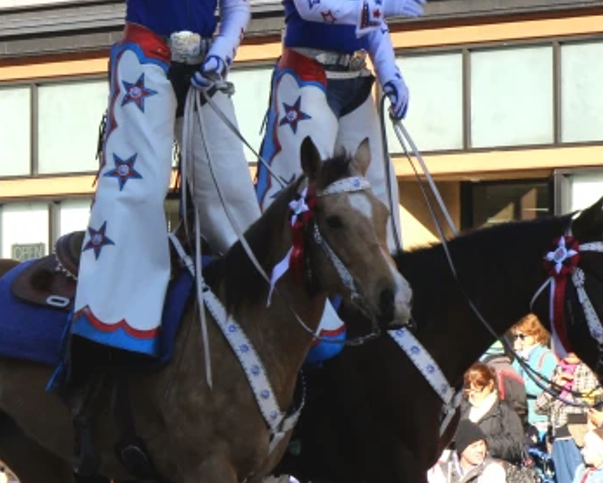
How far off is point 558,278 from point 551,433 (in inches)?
318

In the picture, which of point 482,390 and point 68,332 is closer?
point 68,332

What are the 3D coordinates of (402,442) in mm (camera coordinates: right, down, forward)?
(415, 827, 9365)

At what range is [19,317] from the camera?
377 inches

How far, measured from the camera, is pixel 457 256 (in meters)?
9.85

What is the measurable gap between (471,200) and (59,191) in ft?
15.9

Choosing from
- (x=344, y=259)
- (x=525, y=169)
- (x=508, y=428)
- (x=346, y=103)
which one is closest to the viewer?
(x=344, y=259)

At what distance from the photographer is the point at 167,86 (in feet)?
31.2

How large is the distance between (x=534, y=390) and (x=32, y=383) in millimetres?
9612

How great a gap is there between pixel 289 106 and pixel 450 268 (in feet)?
3.86

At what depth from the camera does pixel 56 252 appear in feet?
32.1

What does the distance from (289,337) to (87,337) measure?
2.82 ft

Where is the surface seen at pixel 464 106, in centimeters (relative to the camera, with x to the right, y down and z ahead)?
(162, -134, 2266)

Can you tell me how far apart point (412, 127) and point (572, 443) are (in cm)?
677

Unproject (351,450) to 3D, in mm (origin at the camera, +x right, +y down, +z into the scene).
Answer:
(210, 873, 9470)

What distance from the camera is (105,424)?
918 centimetres

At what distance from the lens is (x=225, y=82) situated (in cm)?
953

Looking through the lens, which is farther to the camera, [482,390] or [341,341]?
[482,390]

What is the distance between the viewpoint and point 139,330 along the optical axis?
29.4ft

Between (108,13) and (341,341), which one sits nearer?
(341,341)

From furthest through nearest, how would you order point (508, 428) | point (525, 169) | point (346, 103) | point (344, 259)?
point (525, 169) > point (508, 428) > point (346, 103) > point (344, 259)

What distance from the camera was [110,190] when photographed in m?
9.41

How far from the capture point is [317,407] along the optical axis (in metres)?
9.61
